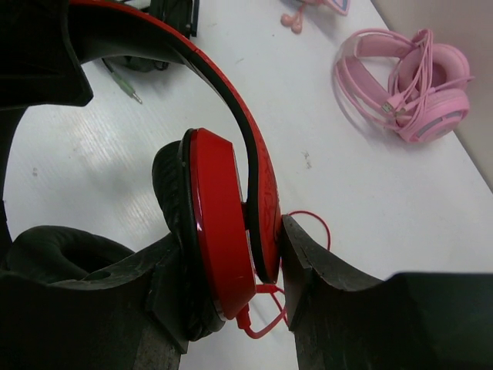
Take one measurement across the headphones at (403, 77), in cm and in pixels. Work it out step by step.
Real span: about 21.1 cm
Edge pixels: (344, 43), (466, 114)
Span in pixels = sqrt((466 - 344)^2 + (114 - 43)^2) = 141 px
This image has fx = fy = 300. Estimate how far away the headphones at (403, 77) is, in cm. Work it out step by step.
Depth = focal length * real span / span in pixels = 300 * 21.1 / 141 = 44.9 cm
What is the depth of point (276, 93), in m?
0.449
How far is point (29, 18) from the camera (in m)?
0.127
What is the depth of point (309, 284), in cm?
6.6
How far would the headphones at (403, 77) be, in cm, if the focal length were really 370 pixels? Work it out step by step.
Depth = focal length * real span / span in pixels = 370 * 21.1 / 141 = 55.4 cm
